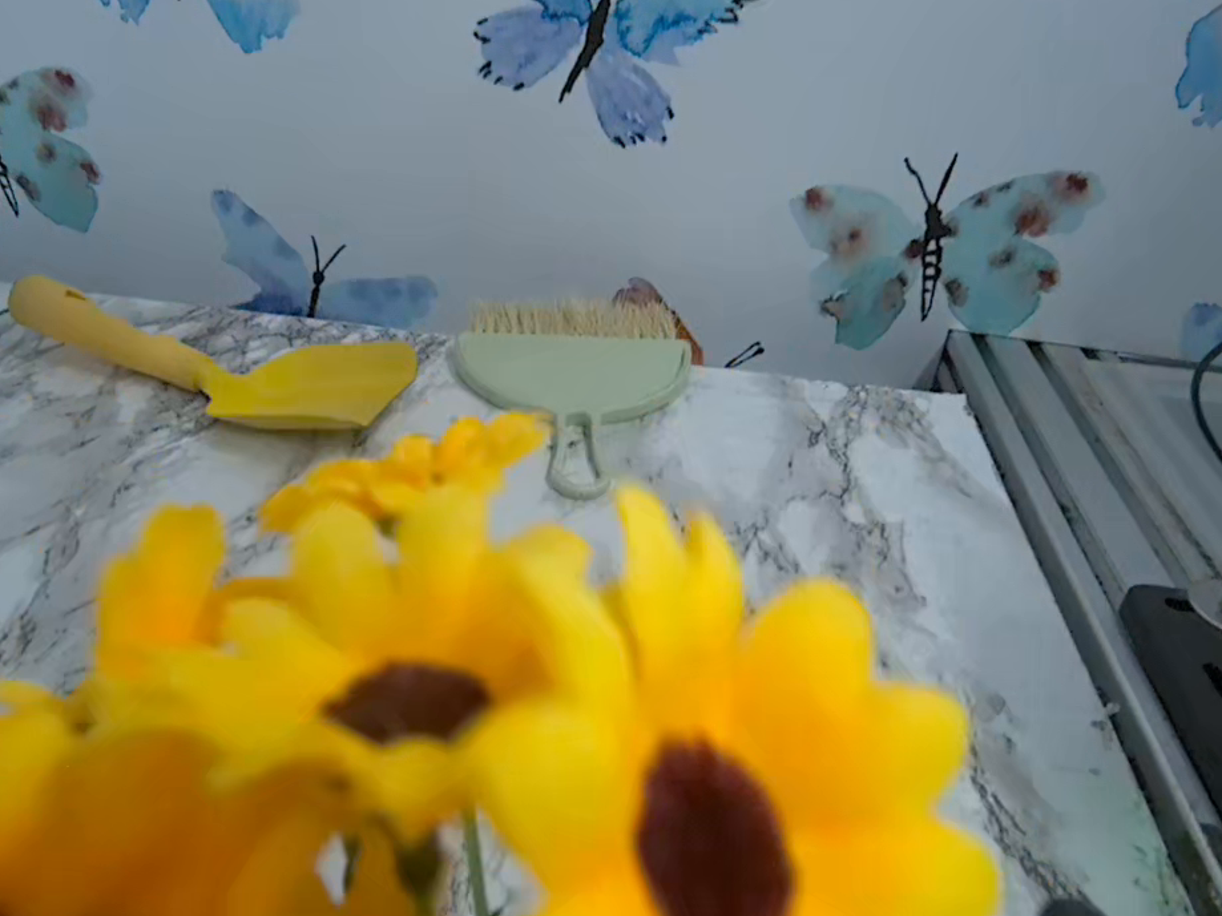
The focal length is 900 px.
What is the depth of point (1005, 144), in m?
0.465
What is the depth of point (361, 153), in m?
0.520
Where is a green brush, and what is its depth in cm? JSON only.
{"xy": [584, 362], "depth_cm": 44.8}
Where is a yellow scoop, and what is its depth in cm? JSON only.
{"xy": [327, 384], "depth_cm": 40.1}
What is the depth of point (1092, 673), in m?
0.326
